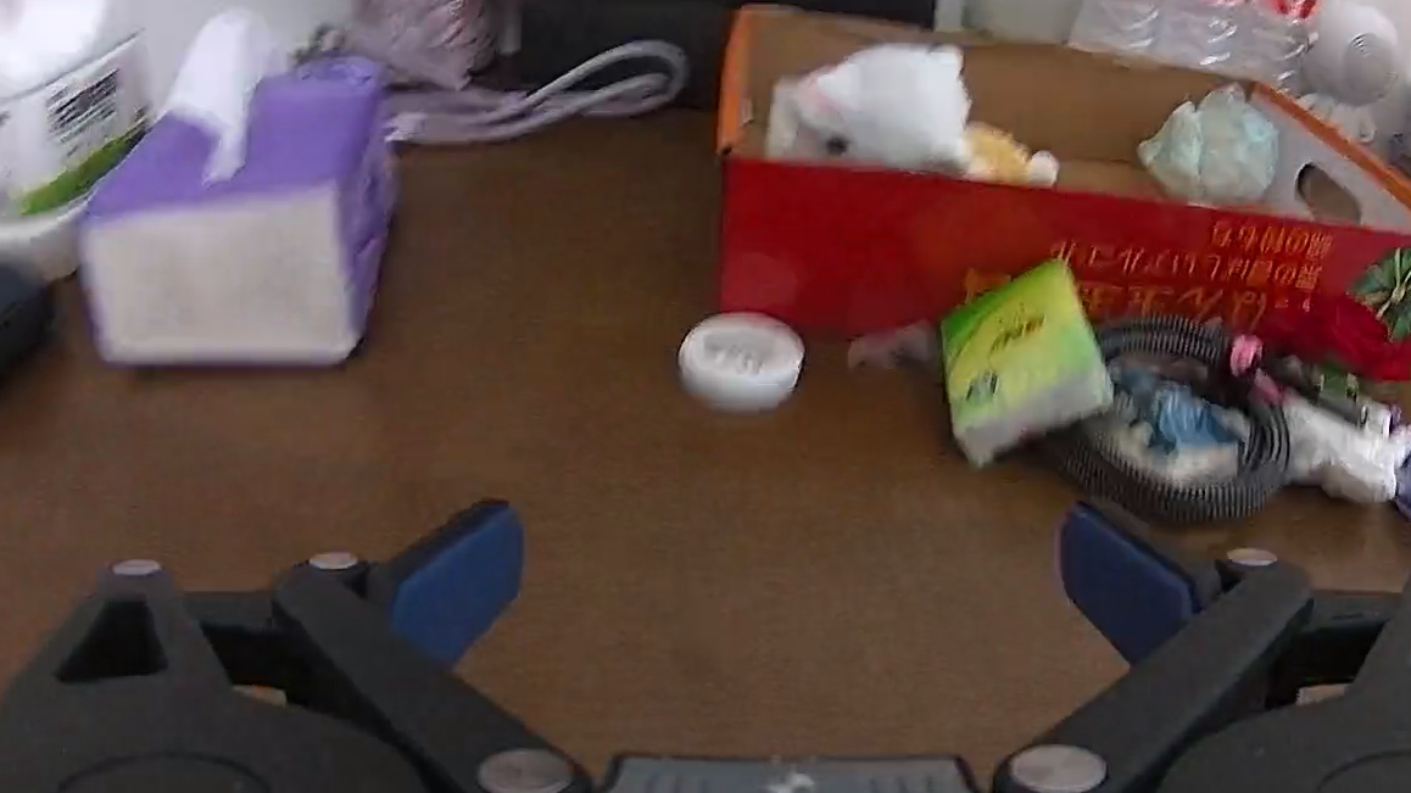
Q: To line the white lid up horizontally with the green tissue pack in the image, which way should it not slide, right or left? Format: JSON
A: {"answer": "left"}
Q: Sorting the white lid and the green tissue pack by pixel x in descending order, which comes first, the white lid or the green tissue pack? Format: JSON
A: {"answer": "the green tissue pack"}
